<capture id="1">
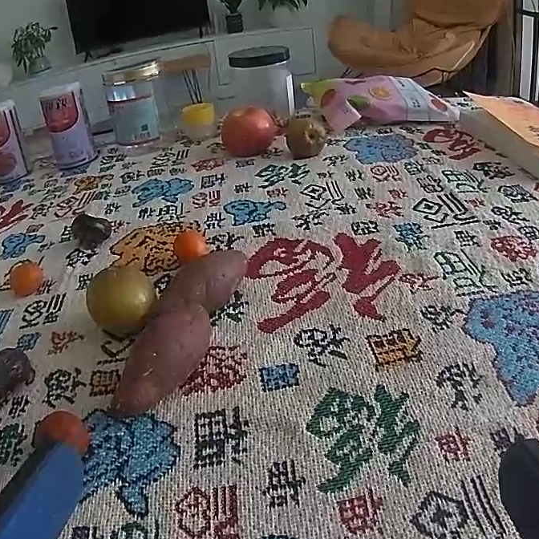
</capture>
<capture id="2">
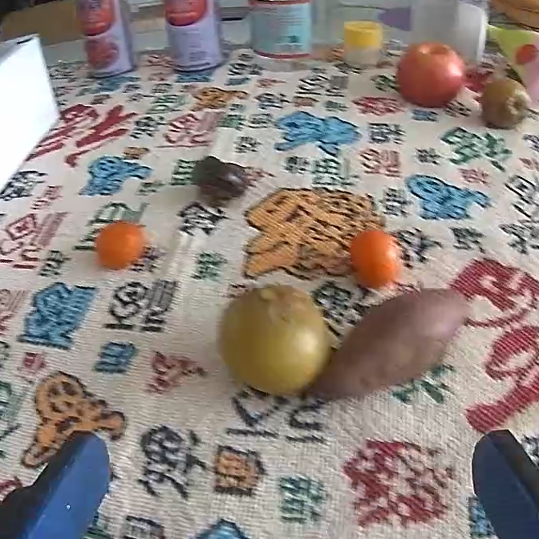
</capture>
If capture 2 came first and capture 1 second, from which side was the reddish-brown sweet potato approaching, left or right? right
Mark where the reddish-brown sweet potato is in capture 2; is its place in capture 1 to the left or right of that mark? left
